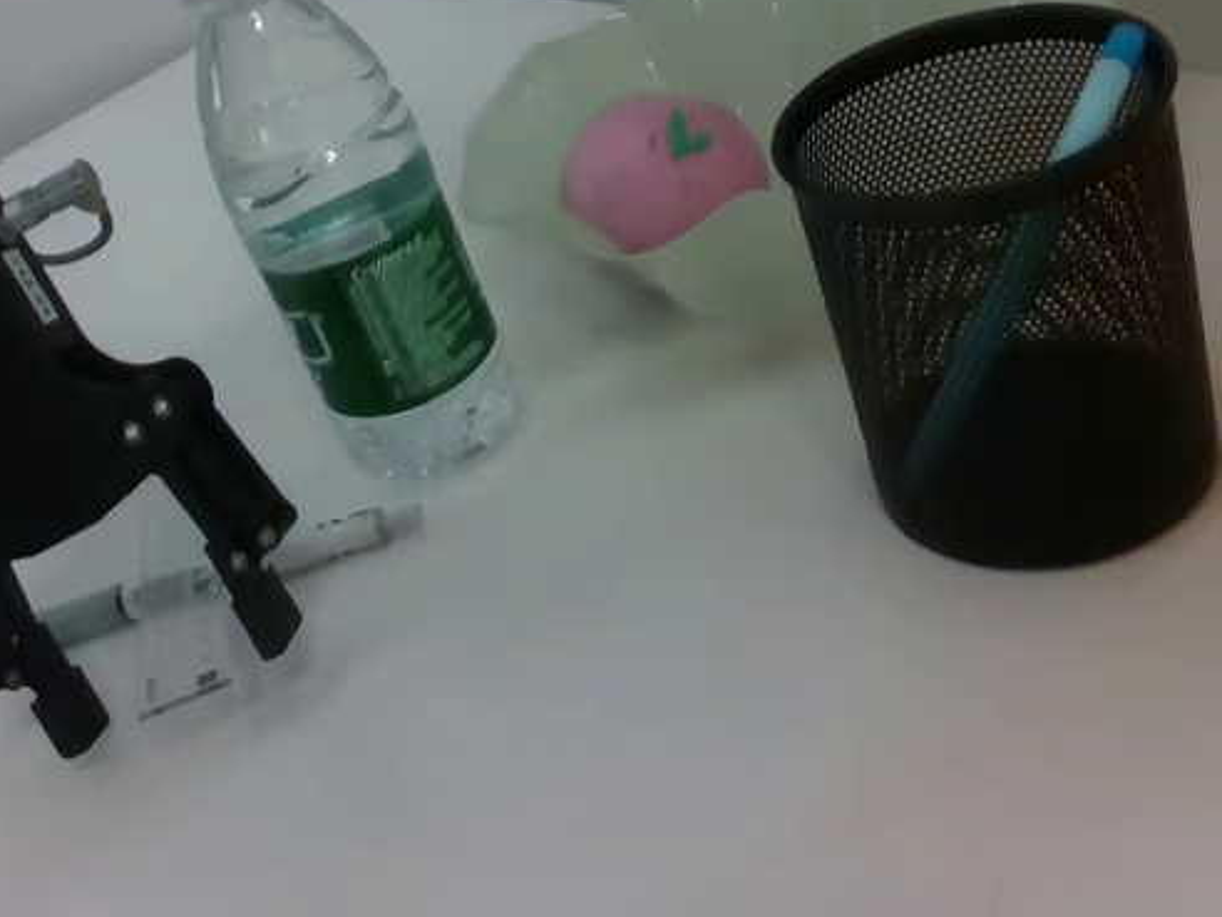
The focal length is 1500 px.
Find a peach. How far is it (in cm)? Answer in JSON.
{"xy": [647, 167], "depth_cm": 47.4}
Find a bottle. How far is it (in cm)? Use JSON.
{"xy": [351, 272], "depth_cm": 42.2}
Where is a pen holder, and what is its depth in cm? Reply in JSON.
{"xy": [997, 349], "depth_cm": 32.3}
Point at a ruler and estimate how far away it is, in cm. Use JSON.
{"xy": [177, 625], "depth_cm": 45.0}
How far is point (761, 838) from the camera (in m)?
0.32
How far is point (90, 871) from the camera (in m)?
0.38
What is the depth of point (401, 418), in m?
0.45
